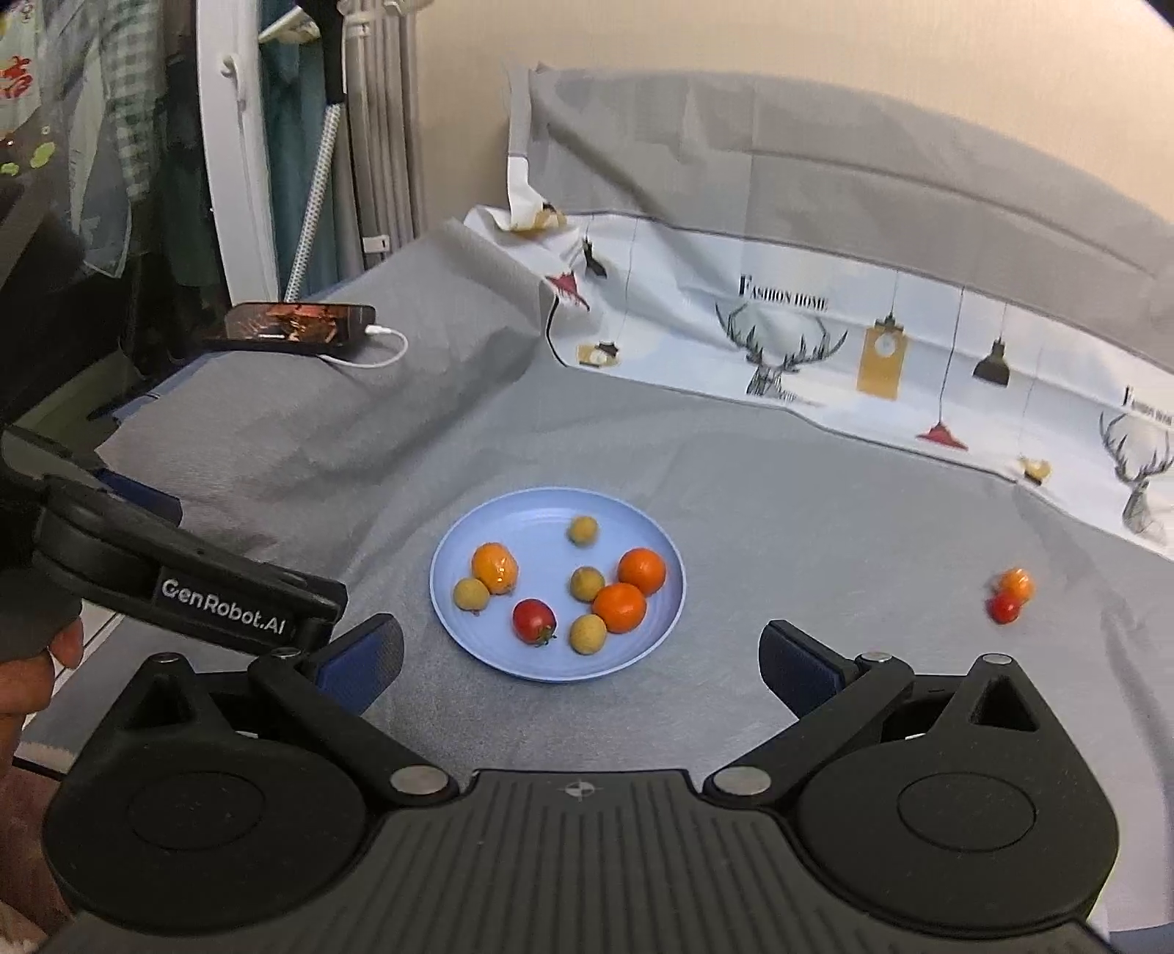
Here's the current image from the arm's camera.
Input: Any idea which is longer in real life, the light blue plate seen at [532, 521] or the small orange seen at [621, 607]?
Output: The light blue plate
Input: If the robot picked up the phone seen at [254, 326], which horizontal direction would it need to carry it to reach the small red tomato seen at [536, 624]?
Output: Right
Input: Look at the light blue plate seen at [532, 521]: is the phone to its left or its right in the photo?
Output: Left
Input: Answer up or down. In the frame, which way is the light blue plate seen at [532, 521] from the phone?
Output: Down
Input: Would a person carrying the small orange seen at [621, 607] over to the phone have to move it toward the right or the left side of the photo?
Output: Left
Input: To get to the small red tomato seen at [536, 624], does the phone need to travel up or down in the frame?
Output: Down
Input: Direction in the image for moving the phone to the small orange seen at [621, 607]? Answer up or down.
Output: Down
